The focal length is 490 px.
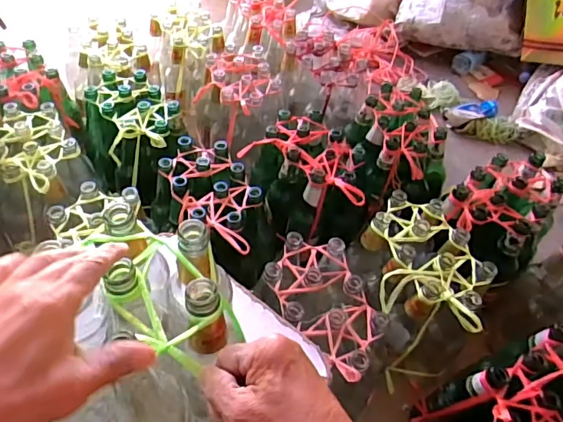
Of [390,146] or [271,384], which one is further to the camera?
[390,146]

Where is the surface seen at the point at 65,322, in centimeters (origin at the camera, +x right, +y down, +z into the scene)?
(-12.9, 6.5, 29.4)

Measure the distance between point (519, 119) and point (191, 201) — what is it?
0.891 meters

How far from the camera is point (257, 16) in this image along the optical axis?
117.0 cm

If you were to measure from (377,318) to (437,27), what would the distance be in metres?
1.003

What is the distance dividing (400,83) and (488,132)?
0.276 metres

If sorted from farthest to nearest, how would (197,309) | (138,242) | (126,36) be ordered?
(126,36) → (138,242) → (197,309)

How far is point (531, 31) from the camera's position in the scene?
1.267 meters

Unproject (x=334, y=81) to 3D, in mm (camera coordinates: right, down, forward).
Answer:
(118, -288, 1064)

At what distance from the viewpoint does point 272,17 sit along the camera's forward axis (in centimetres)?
116.4

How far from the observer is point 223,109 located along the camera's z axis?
1012 millimetres

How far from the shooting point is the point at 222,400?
35.5 cm

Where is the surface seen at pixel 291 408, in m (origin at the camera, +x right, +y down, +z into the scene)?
(0.006, 0.130, 0.338)

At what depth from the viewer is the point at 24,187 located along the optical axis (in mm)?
808

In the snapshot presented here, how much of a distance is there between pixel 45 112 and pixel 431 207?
0.718 metres

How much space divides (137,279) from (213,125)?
69.5 cm

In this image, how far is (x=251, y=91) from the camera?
39.22 inches

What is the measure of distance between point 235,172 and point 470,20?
923 millimetres

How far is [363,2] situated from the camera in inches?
58.47

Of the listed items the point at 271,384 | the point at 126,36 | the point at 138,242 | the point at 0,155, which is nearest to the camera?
the point at 271,384

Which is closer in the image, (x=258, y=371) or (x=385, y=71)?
(x=258, y=371)

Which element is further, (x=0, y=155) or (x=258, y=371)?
(x=0, y=155)

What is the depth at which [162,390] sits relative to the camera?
41.4 centimetres
